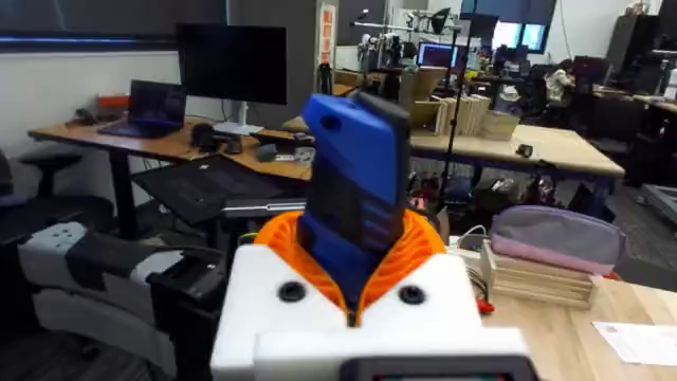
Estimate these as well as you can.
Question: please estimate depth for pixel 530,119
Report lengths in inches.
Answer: 166.6

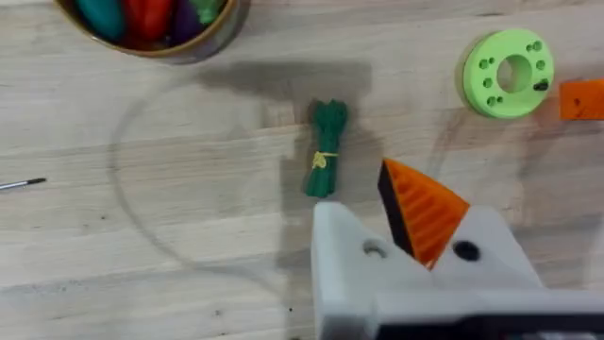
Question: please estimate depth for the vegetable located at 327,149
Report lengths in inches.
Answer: 13.7

